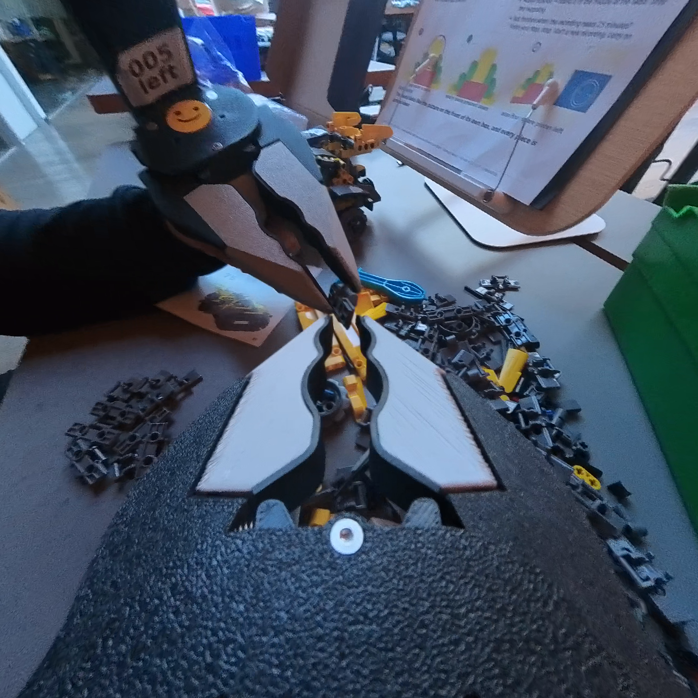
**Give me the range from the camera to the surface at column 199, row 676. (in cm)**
4 centimeters

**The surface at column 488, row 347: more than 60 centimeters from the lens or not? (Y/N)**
N

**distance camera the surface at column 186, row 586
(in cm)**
5 centimeters

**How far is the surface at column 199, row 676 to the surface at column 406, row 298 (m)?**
0.26 meters

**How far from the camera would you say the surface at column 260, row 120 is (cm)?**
18 centimeters

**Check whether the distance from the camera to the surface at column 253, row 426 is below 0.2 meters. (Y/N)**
Y

